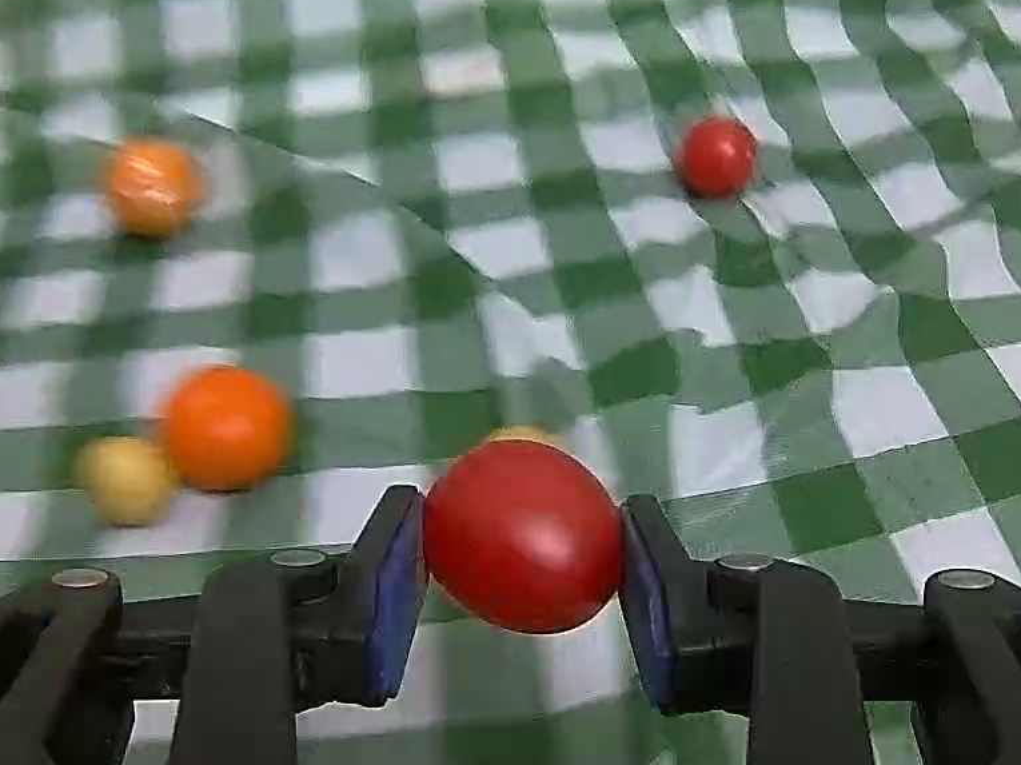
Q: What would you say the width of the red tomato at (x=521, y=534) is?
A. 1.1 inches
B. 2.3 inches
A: A.
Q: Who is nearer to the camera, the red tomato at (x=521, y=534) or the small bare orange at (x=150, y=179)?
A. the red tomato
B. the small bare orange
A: A.
